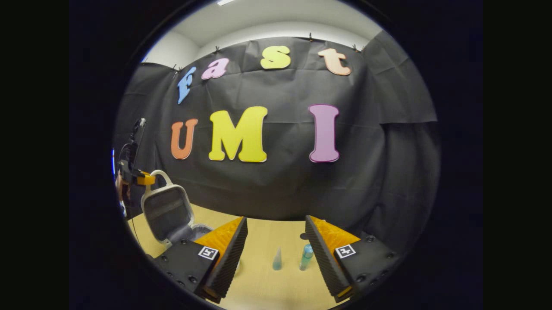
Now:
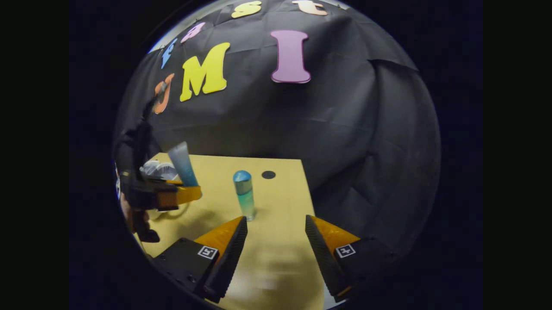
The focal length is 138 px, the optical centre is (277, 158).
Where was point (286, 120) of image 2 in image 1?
[316, 191]
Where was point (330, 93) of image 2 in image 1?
[351, 164]
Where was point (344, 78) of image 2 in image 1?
[362, 149]
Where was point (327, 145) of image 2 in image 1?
[346, 206]
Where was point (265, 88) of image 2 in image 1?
[303, 166]
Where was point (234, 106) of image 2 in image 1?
[274, 178]
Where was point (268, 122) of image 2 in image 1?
[302, 192]
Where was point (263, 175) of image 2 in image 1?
[303, 237]
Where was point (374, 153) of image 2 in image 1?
[382, 205]
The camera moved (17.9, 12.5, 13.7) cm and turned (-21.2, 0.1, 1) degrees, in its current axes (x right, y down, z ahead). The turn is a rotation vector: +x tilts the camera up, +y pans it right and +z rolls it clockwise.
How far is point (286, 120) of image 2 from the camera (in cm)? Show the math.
Match in image 1: (316, 191)
Lens distortion: too large to triangulate
Depth ~ 61.6 cm
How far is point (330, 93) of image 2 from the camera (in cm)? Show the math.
Match in image 1: (351, 164)
Lens distortion: too large to triangulate
Depth ~ 56.2 cm
